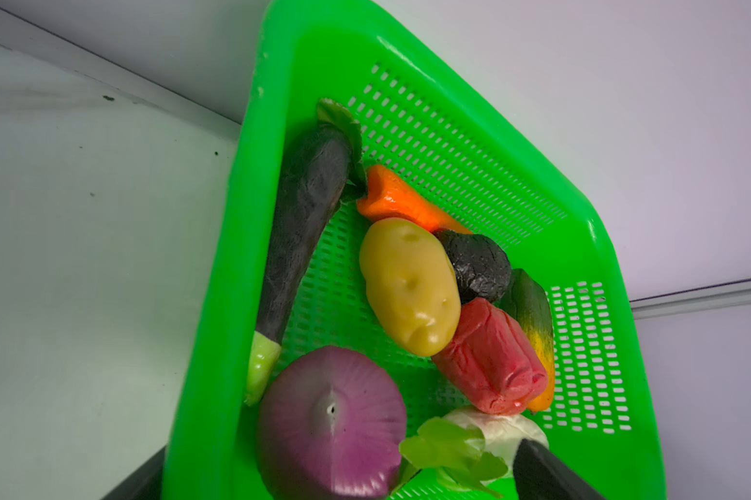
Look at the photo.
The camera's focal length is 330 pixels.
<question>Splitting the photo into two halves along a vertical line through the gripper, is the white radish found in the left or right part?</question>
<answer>Right.</answer>
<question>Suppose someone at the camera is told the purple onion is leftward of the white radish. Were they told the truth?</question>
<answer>Yes.</answer>
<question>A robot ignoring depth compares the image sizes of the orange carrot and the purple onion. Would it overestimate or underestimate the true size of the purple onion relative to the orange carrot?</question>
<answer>Overestimate.</answer>
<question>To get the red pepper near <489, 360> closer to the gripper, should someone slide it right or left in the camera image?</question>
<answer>Left.</answer>
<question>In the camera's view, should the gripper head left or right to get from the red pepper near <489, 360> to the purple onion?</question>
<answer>Left.</answer>
